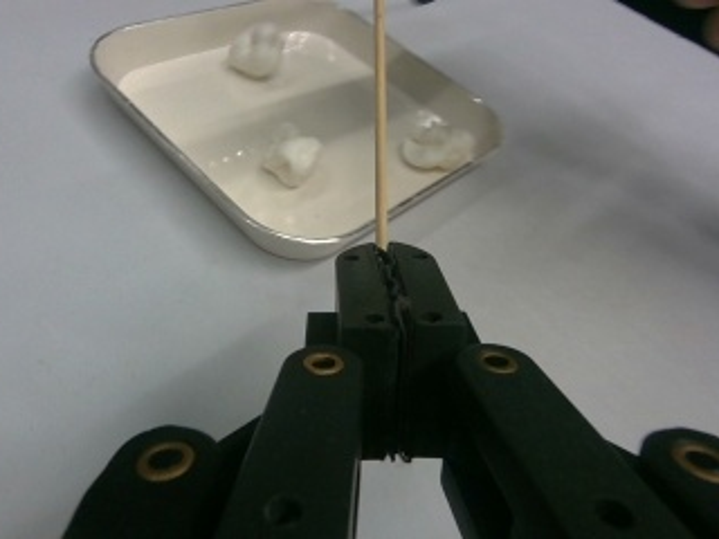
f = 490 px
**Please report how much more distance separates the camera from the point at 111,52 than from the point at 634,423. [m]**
About 0.032 metres

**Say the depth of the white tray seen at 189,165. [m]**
About 0.175 metres

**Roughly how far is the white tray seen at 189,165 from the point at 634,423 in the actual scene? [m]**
About 0.185 metres

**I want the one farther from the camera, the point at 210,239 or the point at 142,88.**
The point at 142,88

